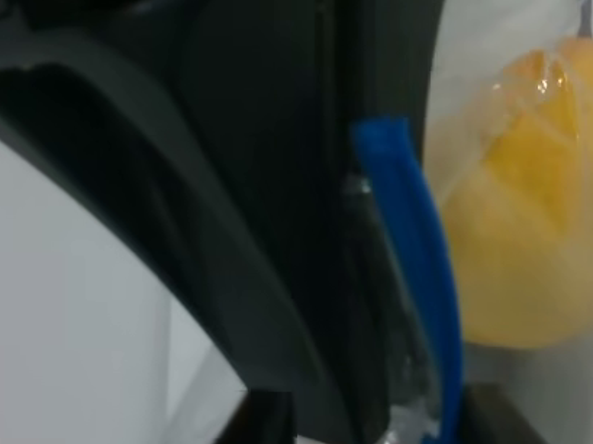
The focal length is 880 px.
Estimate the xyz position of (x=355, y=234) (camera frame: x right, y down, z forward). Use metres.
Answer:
(0.007, 0.001, 0.103)

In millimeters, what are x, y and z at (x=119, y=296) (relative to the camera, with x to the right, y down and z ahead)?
(-98, 42, 498)

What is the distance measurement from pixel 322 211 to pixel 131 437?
0.419 m

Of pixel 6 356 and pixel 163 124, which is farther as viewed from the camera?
pixel 6 356

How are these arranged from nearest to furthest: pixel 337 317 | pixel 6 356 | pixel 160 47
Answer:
1. pixel 160 47
2. pixel 337 317
3. pixel 6 356

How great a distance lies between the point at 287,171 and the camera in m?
0.091

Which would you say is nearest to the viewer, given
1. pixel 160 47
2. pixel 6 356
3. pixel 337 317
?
pixel 160 47

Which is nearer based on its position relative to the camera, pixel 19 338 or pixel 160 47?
pixel 160 47

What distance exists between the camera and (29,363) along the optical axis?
1.516 ft

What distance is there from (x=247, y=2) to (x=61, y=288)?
1.377 ft

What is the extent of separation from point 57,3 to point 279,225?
3.2cm

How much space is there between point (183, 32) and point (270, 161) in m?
0.018

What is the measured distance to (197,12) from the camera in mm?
76

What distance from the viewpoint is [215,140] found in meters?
0.083

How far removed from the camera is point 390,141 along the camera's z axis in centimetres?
9.2

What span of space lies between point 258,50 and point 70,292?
418 mm

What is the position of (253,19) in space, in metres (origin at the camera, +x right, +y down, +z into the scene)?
(-0.004, -0.018, 0.079)

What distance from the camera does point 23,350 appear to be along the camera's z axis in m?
0.461

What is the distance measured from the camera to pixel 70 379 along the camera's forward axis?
0.472 metres

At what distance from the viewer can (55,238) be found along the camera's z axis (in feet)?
1.574

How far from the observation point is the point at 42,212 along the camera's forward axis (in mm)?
478
